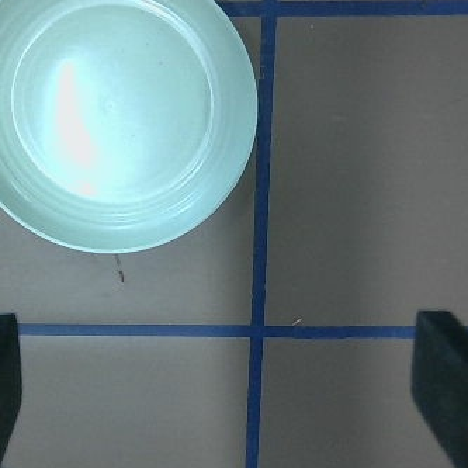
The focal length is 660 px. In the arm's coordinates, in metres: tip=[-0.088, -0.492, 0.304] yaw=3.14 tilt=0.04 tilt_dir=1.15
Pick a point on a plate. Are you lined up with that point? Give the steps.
Plate: pixel (108, 92)
Where the gripper would land: (201, 119)
Offset right in the image ≈ -0.063 m
Offset up in the image ≈ 0.019 m
Image right, in the arm's axes = (cos(yaw), sin(yaw)) = (cos(3.14), sin(3.14)) = (-1.000, 0.002)
Image up, in the arm's axes = (-sin(yaw), cos(yaw)) = (-0.002, -1.000)
Move = offset right × image right + offset up × image up = -0.063 × (-1.000, 0.002) + 0.019 × (-0.002, -1.000) = (0.063, -0.019) m
New position = tip + move = (-0.088, -0.492) + (0.063, -0.019) = (-0.025, -0.511) m
Distance to move = √(0.063² + (-0.019)²) = 0.066 m
Lined up (within 0.02 m)? 0.066 ≥ 0.02, so no
